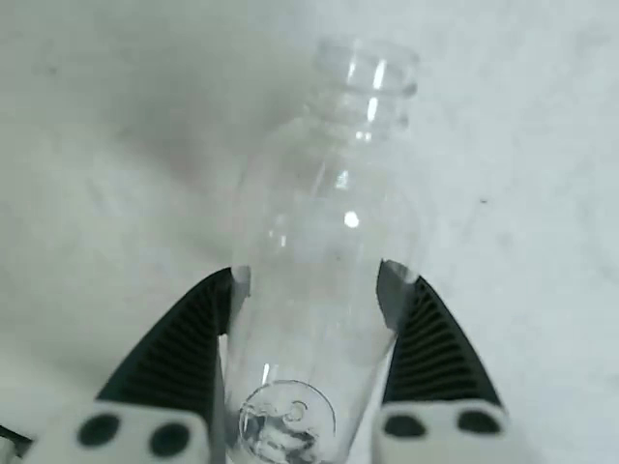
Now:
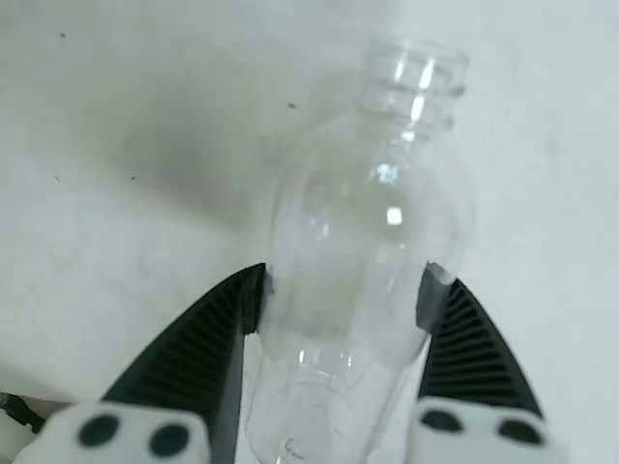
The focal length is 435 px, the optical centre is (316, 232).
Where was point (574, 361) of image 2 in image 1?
out of view
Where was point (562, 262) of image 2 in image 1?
out of view
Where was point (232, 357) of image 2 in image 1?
on the gripper
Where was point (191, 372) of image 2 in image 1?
on the gripper
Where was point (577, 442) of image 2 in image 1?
out of view
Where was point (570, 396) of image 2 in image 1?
out of view
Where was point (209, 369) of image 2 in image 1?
on the gripper
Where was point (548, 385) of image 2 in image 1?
out of view
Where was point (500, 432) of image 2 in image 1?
on the gripper
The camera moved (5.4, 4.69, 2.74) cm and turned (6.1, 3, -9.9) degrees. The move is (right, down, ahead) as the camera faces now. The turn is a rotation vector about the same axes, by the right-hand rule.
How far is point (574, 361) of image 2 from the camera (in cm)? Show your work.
In image 1: out of view, so can't triangulate
Depth ≈ 14.3 cm
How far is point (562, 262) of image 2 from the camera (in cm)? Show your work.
In image 1: out of view, so can't triangulate
Depth ≈ 12.6 cm
